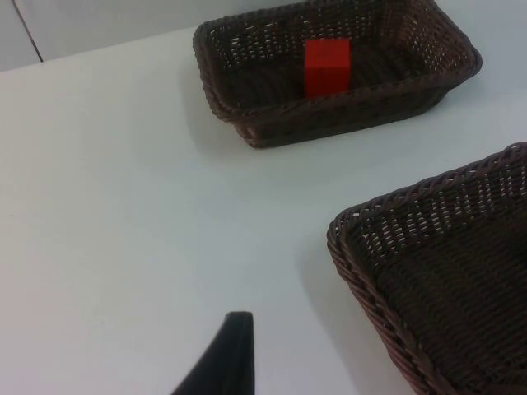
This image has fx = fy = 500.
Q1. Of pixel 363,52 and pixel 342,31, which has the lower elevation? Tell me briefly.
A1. Pixel 363,52 is lower.

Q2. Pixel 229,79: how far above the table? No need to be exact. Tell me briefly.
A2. Its height is 2 centimeters.

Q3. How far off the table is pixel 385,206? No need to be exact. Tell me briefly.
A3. It's 6 centimeters up.

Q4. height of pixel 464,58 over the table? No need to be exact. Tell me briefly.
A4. Its height is 6 centimeters.

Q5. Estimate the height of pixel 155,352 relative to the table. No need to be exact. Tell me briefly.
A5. Its height is 0 centimeters.

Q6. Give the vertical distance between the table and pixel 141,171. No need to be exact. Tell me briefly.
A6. Its height is 0 centimeters.

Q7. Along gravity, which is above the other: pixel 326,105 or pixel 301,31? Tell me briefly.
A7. Pixel 326,105 is higher.

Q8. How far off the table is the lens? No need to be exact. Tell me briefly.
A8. The camera is at 39 centimeters.

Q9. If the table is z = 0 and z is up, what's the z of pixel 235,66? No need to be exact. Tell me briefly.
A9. Its height is 2 centimeters.

